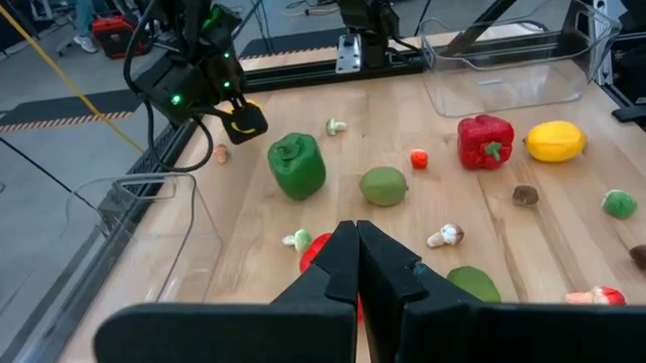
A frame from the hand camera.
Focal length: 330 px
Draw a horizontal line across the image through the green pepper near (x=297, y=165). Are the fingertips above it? No.
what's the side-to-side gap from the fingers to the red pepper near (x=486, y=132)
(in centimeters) 19.5cm right.
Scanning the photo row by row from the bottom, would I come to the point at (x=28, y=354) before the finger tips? Yes.
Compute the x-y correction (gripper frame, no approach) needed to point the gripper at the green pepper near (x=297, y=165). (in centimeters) 4.8cm left, 6.5cm down.
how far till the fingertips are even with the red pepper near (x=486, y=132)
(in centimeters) About 32.1cm.
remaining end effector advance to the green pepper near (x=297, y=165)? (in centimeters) About 30.7cm.
